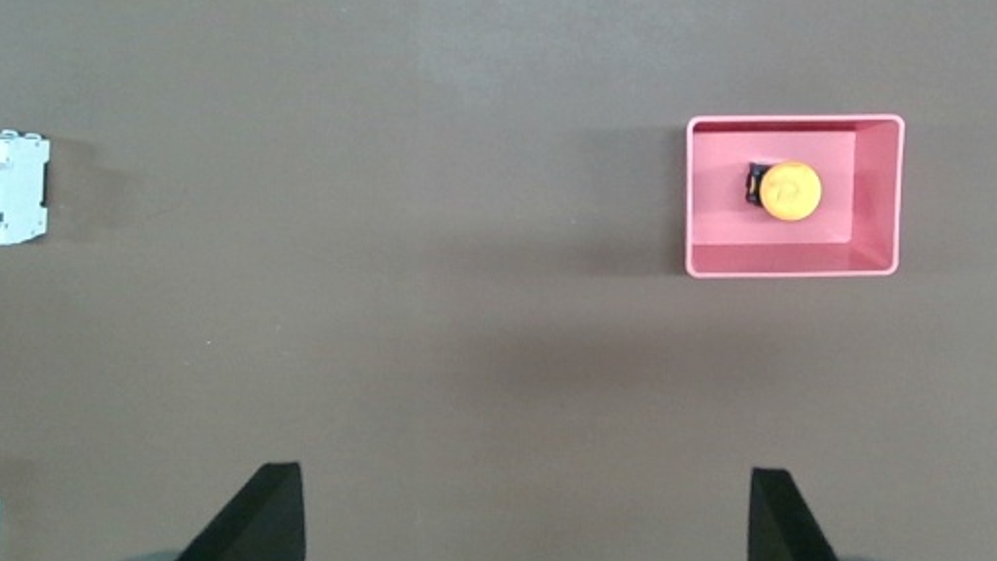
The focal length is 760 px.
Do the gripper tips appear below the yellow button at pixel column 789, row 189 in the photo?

yes

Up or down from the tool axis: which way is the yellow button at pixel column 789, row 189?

up

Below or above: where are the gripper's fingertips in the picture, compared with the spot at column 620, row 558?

above

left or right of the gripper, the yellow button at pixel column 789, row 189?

right

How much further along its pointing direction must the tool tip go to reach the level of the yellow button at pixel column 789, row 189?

33.7 cm

